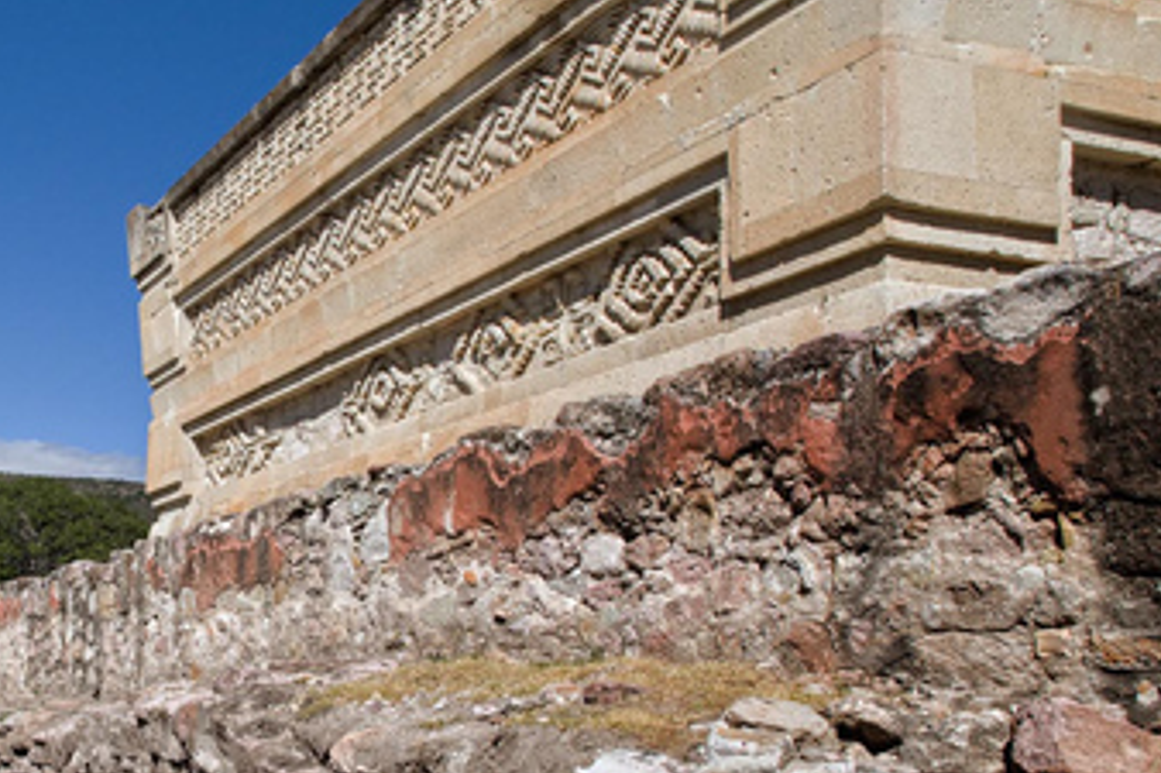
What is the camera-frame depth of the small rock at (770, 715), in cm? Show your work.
Edge pixels: (726, 709), (832, 730)
Actual span across the view ~ 16.9 cm
Apparent span = sqrt((832 - 726)**2 + (730 - 709)**2) = 108 px
Focal length ~ 1560 px
Distance = focal length * actual span / apparent span = 1560 * 16.9 / 108 = 244.1 cm
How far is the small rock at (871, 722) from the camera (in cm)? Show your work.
Edge pixels: (831, 708), (903, 738)
Actual span across the view ~ 11.7 cm
Apparent span = sqrt((903 - 831)**2 + (738 - 708)**2) = 78 px
Distance = focal length * actual span / apparent span = 1560 * 11.7 / 78 = 234.0 cm
